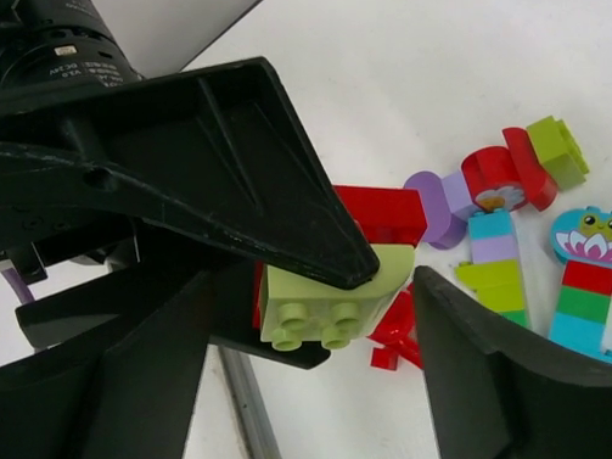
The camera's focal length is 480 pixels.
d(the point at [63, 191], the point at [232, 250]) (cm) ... 5.0
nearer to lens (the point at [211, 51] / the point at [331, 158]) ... point at [331, 158]
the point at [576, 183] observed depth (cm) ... 36.0
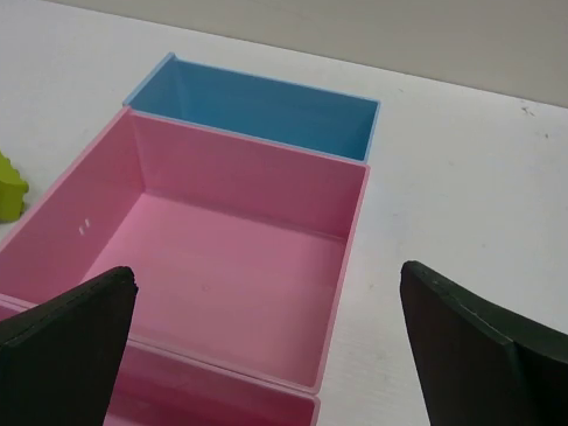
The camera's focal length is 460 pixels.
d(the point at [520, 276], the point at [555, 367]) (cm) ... 29.5
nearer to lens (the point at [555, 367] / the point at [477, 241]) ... point at [555, 367]
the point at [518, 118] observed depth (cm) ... 46.4
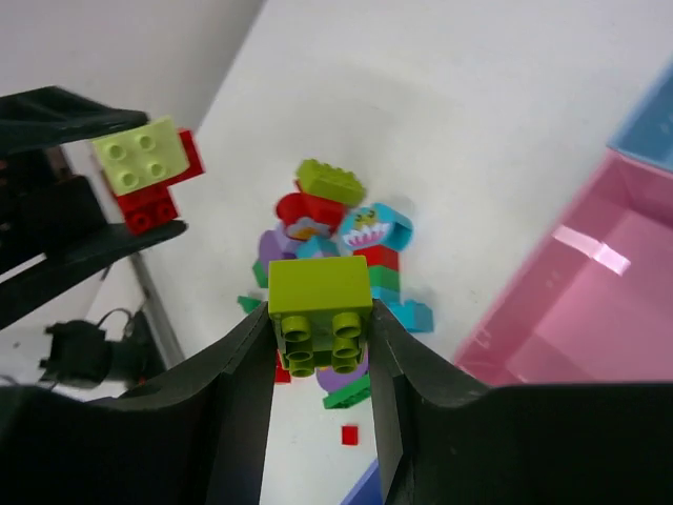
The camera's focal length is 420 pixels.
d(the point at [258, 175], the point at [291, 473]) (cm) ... 38.2
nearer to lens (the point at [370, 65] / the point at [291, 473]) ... point at [291, 473]
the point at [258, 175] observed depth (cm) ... 59.0
